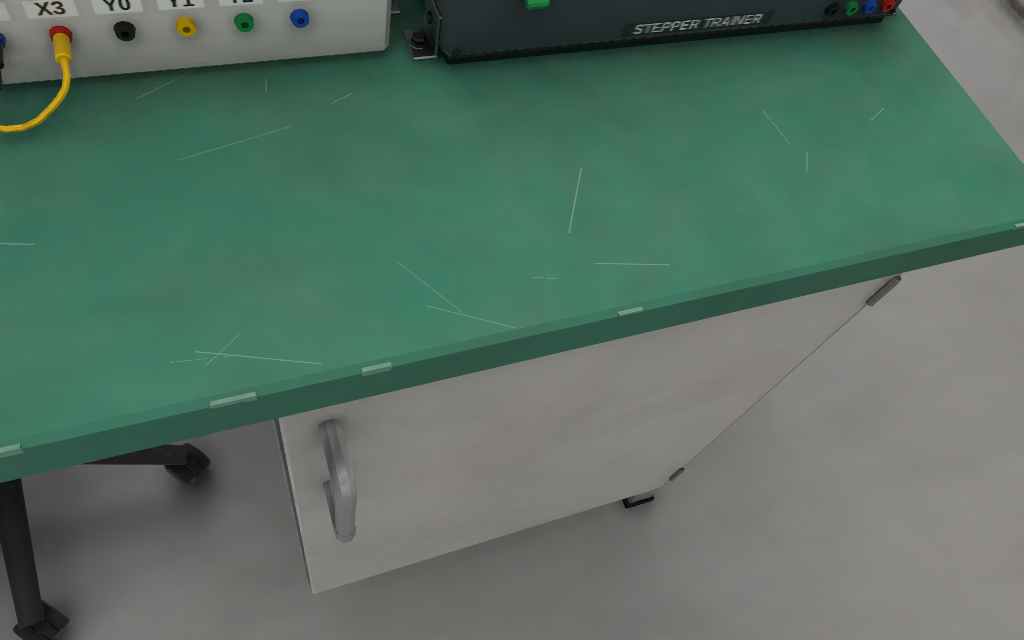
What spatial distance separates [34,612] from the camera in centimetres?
94.1

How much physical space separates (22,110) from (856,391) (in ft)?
4.500

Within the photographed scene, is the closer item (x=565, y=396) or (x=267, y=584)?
(x=565, y=396)

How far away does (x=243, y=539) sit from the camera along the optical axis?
1.098 metres

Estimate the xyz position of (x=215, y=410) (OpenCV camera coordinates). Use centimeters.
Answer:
(-14.5, 4.4, 37.5)

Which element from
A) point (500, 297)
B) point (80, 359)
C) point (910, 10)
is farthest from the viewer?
point (910, 10)

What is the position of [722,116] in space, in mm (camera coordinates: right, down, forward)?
(147, -142, 536)

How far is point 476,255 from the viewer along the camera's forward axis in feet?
1.439

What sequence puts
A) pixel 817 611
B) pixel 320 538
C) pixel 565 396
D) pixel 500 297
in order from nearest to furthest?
pixel 500 297 → pixel 565 396 → pixel 320 538 → pixel 817 611

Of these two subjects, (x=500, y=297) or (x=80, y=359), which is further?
(x=500, y=297)

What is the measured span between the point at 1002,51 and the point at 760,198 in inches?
80.69

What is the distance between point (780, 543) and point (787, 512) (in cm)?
5.7

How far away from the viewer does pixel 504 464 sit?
72.1 cm

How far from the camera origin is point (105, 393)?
1.183 feet

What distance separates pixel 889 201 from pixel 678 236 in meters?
0.166

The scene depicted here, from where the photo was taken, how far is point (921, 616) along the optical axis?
122.8 centimetres

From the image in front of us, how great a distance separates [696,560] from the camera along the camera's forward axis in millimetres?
1206

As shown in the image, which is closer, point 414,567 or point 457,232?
point 457,232

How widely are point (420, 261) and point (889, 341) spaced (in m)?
1.328

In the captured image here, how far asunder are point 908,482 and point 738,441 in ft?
1.032

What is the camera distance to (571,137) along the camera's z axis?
0.499 meters

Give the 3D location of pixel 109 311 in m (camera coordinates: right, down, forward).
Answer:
(-0.200, -0.004, 0.381)

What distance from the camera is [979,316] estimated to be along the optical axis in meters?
1.573
